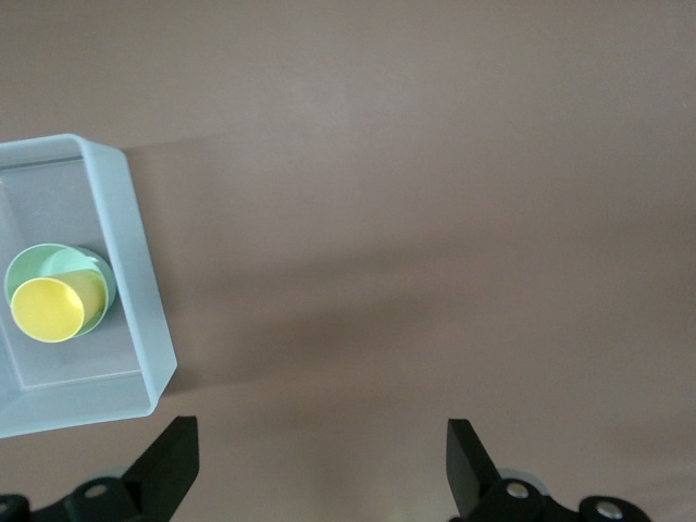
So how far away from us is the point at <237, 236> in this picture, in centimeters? 55.1 cm.
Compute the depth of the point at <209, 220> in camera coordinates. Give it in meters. 0.545 m.
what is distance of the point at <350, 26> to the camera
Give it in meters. 0.504 m.
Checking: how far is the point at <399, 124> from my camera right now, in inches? 20.9 in.
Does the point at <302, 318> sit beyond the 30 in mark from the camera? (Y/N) N.
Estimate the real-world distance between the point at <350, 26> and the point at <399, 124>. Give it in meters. 0.129 m.
